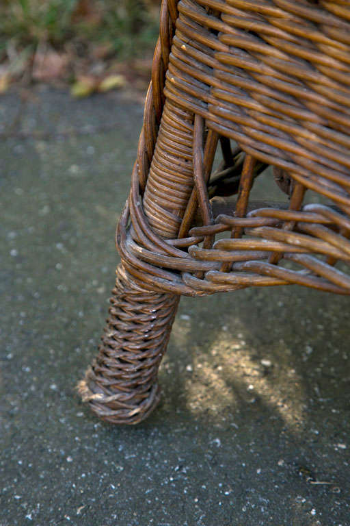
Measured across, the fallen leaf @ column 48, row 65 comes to 50 millimetres.
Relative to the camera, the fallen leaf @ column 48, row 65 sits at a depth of 1089 millimetres.
